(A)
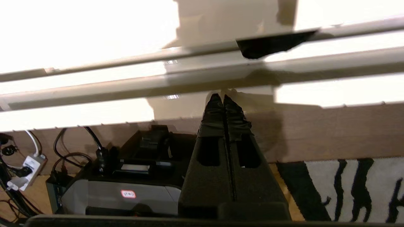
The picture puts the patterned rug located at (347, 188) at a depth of 25.8 in.
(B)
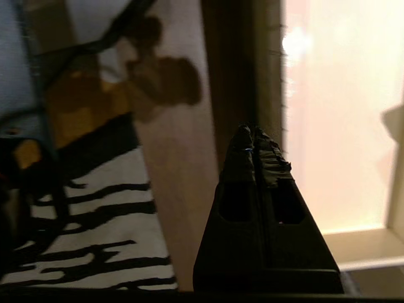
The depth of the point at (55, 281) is 32.2 in.
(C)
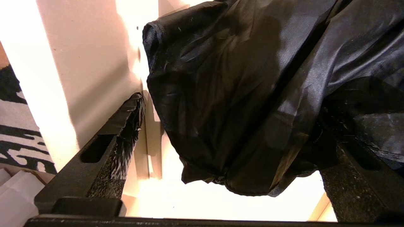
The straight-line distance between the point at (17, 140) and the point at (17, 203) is 9.4 in.
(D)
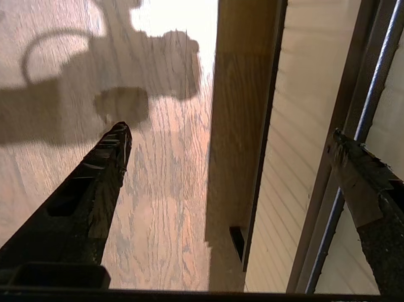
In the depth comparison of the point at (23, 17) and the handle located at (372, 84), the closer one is the handle located at (372, 84).
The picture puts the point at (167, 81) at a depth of 15.6 in.
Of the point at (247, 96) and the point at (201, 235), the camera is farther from the point at (201, 235).
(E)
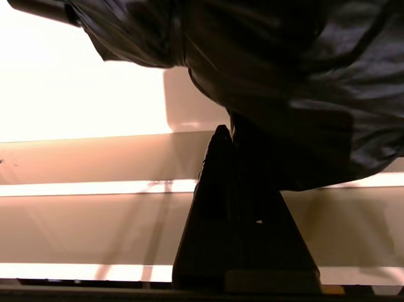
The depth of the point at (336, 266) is 5.8 in.
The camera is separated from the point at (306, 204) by 7.0 in.
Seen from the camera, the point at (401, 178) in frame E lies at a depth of 7.0 in.
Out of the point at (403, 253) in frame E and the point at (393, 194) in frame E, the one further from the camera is the point at (393, 194) in frame E.
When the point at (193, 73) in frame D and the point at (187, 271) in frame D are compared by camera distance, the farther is the point at (187, 271) in frame D.
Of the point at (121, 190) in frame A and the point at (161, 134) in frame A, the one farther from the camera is the point at (161, 134) in frame A.
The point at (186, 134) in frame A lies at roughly 25.7 in from the camera.
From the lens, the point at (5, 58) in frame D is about 13.7 in away.
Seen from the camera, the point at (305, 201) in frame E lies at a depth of 7.1 in.
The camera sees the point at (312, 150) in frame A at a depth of 24.1 in.
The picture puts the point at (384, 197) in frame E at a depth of 6.8 in.
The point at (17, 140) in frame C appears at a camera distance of 30.4 in.
